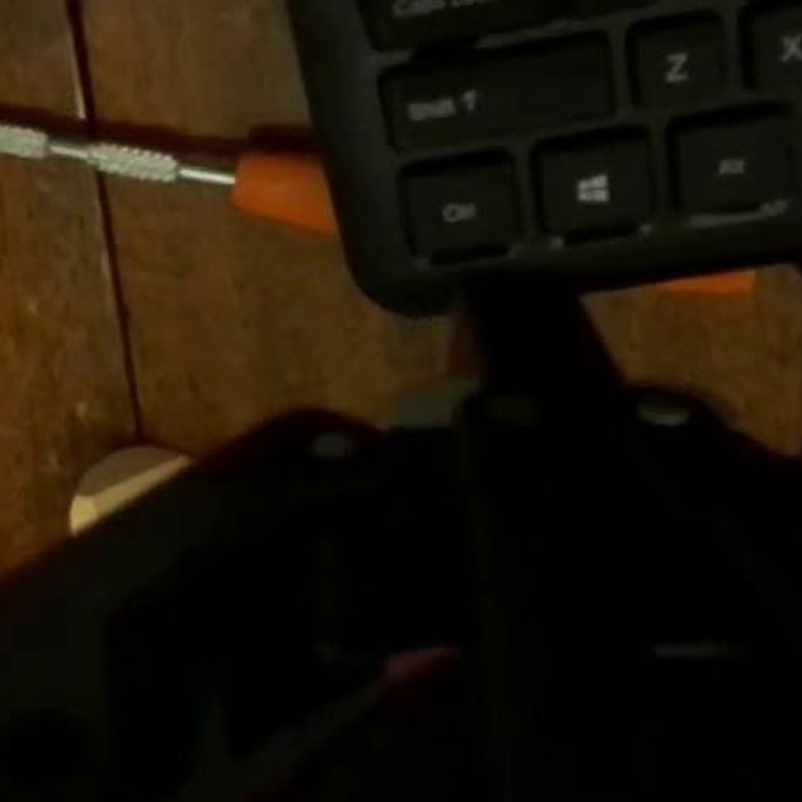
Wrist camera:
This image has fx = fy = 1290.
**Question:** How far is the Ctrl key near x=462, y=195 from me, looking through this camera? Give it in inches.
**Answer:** Around 9.1 inches.

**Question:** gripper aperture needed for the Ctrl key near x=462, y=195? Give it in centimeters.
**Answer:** I'd put it at 2.0 centimeters.

